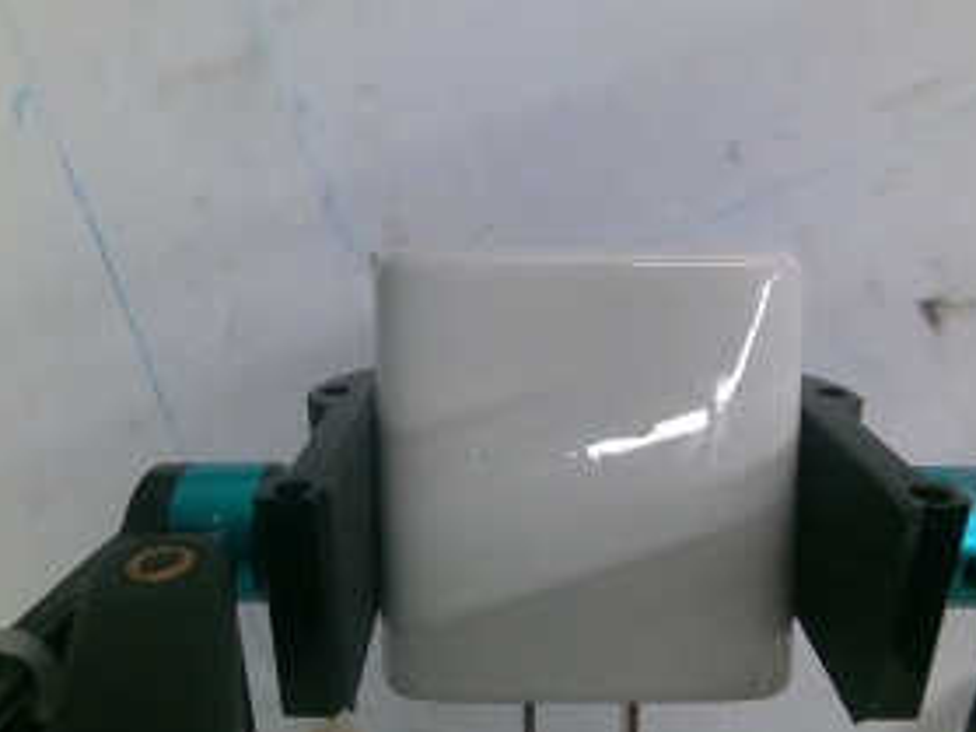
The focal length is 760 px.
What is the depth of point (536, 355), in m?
0.089
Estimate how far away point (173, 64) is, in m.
0.180
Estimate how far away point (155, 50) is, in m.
0.181
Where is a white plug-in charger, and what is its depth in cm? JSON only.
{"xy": [592, 376], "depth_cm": 8.9}
